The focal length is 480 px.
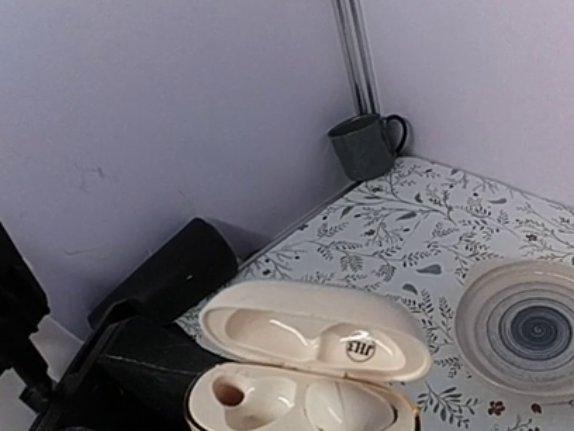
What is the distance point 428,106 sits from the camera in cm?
71.5

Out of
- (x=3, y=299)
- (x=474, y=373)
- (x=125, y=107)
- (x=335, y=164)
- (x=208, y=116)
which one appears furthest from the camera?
(x=335, y=164)

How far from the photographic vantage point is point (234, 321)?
11.2 cm

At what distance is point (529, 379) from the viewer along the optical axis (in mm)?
398

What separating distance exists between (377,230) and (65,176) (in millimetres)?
424

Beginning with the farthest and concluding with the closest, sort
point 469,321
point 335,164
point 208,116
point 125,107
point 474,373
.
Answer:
point 335,164, point 208,116, point 125,107, point 469,321, point 474,373

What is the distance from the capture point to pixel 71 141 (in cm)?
54.9

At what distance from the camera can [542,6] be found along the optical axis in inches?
18.59

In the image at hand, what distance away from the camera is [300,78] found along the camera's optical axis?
2.392ft

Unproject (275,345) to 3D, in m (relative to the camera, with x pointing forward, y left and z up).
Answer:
(0.110, 0.003, -0.031)

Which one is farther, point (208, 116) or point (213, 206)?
point (213, 206)

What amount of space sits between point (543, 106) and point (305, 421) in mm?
589

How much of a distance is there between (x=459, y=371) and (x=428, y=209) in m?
0.283

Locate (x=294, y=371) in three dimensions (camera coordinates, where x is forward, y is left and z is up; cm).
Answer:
(10.5, -0.1, -3.5)

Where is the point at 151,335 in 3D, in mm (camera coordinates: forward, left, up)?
(149, 45, -38)

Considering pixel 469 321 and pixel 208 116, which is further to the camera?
pixel 208 116

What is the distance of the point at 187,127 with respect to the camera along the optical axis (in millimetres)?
642

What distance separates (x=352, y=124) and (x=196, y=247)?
331 mm

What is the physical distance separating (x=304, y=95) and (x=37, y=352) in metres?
0.659

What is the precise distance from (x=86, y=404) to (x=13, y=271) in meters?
0.049

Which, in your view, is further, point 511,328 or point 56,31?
point 56,31

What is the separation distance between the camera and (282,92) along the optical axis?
2.353ft

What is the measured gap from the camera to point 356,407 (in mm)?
89
